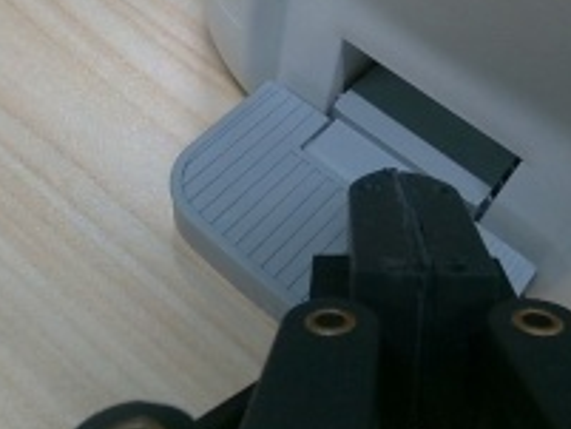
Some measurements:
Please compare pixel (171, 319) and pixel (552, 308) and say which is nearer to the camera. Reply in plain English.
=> Pixel (552, 308) is closer.
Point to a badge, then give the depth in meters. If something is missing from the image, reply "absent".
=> absent
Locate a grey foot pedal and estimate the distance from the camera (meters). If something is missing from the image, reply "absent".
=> (259, 191), 0.119 meters
